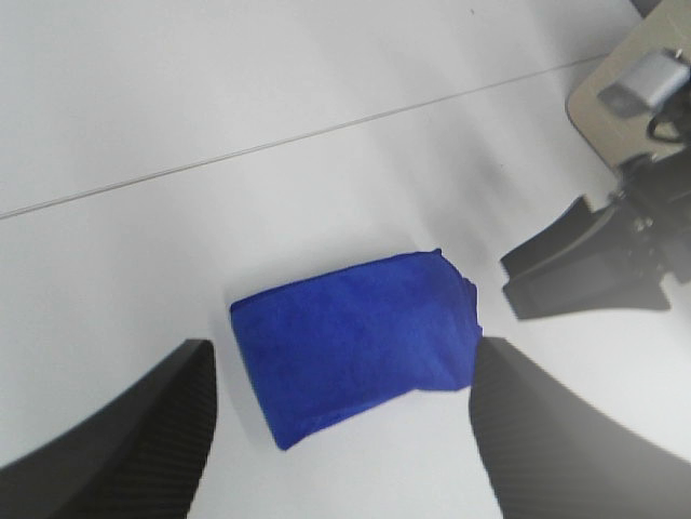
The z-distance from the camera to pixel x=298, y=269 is 42.0 cm.
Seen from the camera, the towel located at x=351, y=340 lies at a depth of 37.4 cm.
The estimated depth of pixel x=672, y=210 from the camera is 29.3 cm.
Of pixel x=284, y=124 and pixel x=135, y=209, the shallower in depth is pixel x=135, y=209.
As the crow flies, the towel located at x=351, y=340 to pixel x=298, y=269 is 7.7 cm.
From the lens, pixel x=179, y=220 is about 40.5 cm away.
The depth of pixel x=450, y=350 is 39.0 cm.
